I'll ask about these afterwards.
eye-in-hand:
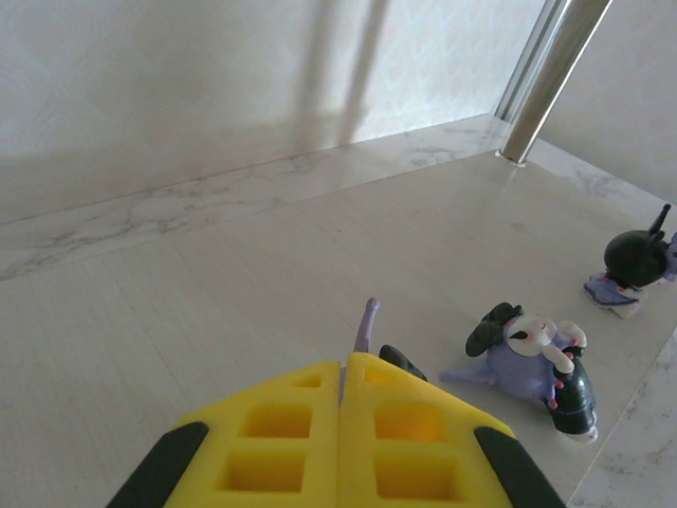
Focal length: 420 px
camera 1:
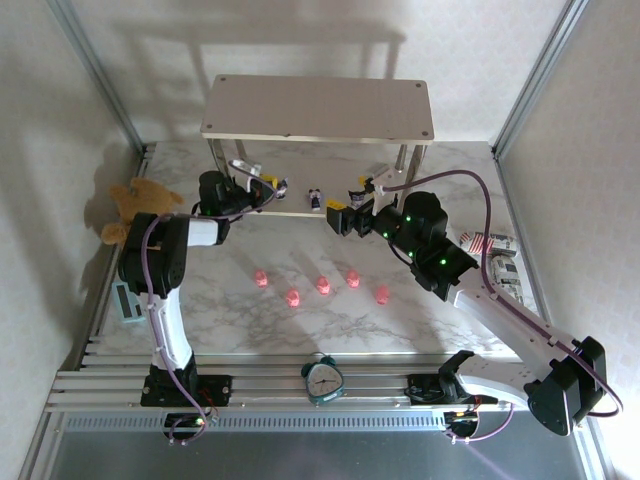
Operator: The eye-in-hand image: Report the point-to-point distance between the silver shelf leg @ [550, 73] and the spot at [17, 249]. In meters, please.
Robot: 0.421 meters
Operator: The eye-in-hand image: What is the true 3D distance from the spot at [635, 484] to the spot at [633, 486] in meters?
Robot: 0.003 meters
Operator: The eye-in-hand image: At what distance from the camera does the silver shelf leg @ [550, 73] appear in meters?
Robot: 0.343 meters
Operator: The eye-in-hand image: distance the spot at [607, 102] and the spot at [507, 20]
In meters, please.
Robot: 0.215 meters
